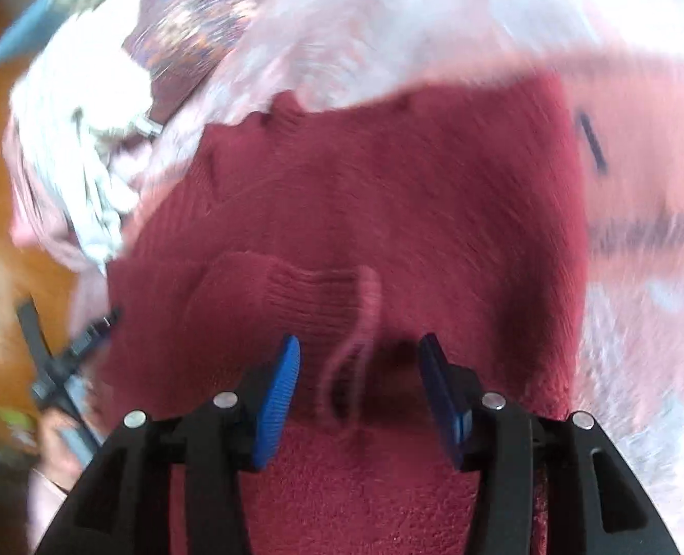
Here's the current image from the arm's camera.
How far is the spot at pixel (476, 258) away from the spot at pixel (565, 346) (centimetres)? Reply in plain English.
The distance separating the spot at pixel (476, 258) and the spot at pixel (565, 346) is roughly 5.2 cm.
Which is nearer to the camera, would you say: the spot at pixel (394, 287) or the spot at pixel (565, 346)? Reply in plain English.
Between the spot at pixel (394, 287) and the spot at pixel (565, 346), the one more in the foreground is the spot at pixel (565, 346).
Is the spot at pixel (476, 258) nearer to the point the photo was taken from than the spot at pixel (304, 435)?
Yes
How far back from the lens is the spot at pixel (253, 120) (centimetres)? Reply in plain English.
Relative to the camera, the spot at pixel (253, 120) sits at a depth of 25.7 cm.
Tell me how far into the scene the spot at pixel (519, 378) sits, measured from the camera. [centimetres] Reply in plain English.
Measured from the camera, the spot at pixel (519, 378) is 10.2 cm away.
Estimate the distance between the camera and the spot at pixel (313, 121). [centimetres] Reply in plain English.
The spot at pixel (313, 121) has a depth from the camera of 20.7 cm.
